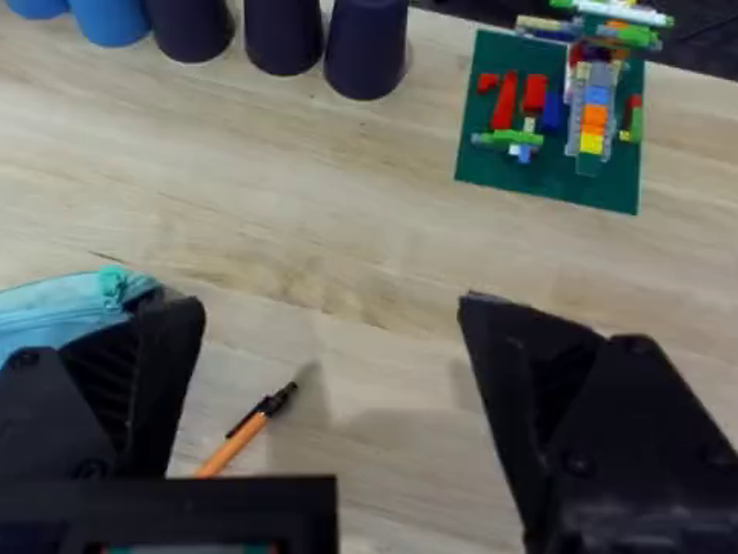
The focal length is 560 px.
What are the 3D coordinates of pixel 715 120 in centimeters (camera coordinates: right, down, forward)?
(31.8, -14.4, 54.0)

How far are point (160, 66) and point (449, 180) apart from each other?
28.5 cm

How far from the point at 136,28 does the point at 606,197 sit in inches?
17.67

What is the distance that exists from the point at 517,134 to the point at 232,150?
24.3 cm

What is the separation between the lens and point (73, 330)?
1.181 feet

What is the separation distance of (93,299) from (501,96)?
38.0cm

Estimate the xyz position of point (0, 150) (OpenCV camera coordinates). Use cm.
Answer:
(-32.2, -11.1, 46.7)

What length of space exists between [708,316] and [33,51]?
2.093 feet

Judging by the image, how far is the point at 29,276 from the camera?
1.445 ft

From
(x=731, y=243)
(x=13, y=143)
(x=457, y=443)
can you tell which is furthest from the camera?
(x=731, y=243)

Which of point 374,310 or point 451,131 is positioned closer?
point 374,310

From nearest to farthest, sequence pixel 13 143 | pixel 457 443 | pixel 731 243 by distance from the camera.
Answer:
pixel 457 443 < pixel 13 143 < pixel 731 243

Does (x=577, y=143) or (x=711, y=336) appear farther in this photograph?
(x=711, y=336)

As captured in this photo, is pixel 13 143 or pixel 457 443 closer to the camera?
pixel 457 443

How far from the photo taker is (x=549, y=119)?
495mm

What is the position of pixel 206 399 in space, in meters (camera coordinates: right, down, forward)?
(-0.126, 0.095, 0.428)

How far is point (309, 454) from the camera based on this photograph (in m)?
0.425

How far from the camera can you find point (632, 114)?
1.696 ft

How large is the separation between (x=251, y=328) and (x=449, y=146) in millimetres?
237

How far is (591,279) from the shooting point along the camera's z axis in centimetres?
48.6

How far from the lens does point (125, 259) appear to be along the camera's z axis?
0.452 m

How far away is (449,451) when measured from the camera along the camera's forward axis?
0.436 m

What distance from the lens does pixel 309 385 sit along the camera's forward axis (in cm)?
43.9
